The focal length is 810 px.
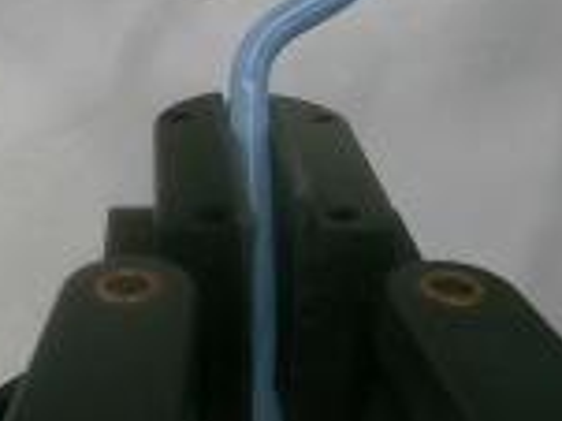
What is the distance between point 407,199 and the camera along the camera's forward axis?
121 mm

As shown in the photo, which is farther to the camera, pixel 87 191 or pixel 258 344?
pixel 87 191

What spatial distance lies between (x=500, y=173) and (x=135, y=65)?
0.186ft

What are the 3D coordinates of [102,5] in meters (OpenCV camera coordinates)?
(-0.027, -0.031, 0.121)

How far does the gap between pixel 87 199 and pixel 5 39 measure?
2.8cm

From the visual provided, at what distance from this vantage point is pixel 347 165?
0.09 m

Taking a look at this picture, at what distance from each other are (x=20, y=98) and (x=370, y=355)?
0.07m

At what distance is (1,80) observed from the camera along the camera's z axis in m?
0.12

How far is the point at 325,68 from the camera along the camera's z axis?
0.408 ft

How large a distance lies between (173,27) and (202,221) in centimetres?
5.0

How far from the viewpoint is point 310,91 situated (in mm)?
123

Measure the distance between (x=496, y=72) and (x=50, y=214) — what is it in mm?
71

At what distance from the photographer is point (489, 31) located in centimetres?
13.1

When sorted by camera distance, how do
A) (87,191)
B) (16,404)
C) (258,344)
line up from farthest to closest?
(87,191) > (258,344) > (16,404)

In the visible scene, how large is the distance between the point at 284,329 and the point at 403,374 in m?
0.02

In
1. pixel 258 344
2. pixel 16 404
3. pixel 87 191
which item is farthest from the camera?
pixel 87 191

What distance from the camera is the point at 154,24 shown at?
122 mm

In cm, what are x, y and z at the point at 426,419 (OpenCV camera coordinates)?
(1.1, 1.6, 6.3)

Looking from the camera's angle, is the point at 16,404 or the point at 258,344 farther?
the point at 258,344

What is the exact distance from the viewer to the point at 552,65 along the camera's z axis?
0.429 feet

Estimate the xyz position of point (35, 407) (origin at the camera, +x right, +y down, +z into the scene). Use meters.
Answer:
(-0.017, 0.014, 0.054)

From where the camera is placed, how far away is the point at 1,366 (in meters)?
0.10

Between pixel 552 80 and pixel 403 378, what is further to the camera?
pixel 552 80
